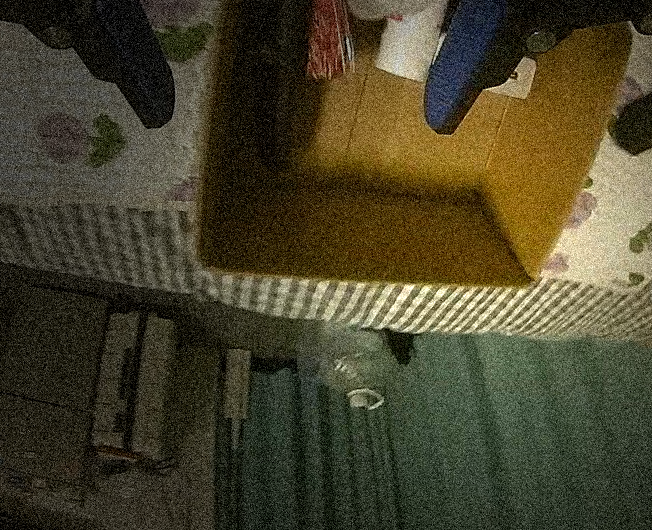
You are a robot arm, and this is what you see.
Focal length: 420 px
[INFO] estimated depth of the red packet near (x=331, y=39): 0.212 m.
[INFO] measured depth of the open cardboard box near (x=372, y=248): 0.267 m.
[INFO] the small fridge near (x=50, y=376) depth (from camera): 1.331 m.
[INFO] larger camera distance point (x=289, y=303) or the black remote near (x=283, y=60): Point (x=289, y=303).
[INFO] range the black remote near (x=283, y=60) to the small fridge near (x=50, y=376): 1.607 m.
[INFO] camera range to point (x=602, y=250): 0.407 m.
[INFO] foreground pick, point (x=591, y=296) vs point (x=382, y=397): Point (x=591, y=296).
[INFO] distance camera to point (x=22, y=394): 1.250 m.
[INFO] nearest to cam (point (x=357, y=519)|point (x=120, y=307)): Point (x=120, y=307).
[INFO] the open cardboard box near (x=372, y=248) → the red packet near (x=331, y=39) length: 0.129 m.
